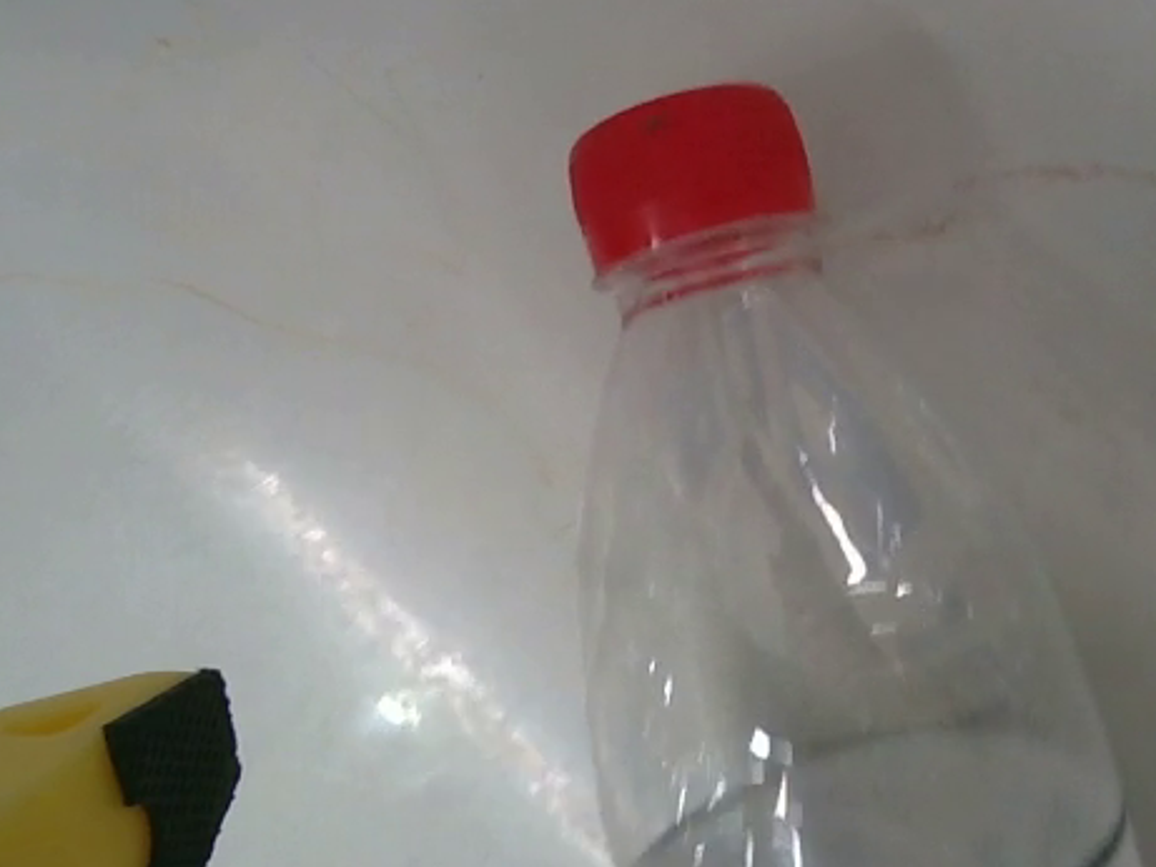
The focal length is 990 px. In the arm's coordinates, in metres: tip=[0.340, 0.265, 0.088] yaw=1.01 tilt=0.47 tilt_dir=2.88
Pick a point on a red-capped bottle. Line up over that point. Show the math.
Red-capped bottle: pixel (843, 622)
Going straight down, the gripper lands at: (769, 570)
Error right in the picture ≈ 0.012 m
Error up in the picture ≈ -0.008 m
Picture right, in the arm's axes = (cos(yaw), sin(yaw)) = (cos(1.01), sin(1.01)) = (0.532, 0.847)
Picture up, in the arm's axes = (-sin(yaw), cos(yaw)) = (-0.847, 0.532)
Move = error right × picture right + error up × picture up = 0.012 × (0.532, 0.847) + (-0.008) × (-0.847, 0.532) = (0.013, 0.006) m
New position = tip + move = (0.340, 0.265) + (0.013, 0.006) = (0.353, 0.271) m
Distance to move = √(0.013² + 0.006²) = 0.014 m
Lined up already (within 0.02 m)? 0.014 < 0.02, so yes
